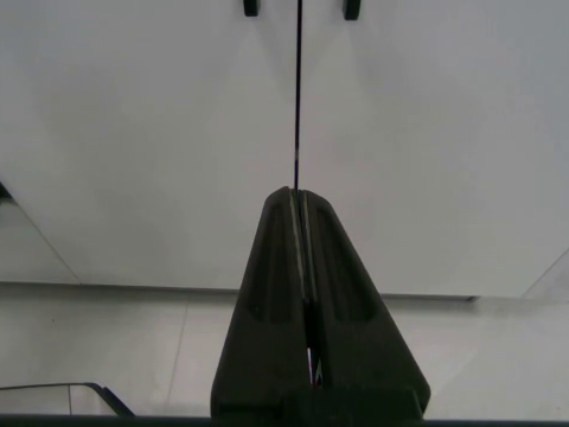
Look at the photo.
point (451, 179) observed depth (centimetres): 46.3
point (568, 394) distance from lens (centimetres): 65.8
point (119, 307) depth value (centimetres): 74.8
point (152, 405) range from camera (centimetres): 64.1
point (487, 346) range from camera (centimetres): 70.4
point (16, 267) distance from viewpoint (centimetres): 64.5
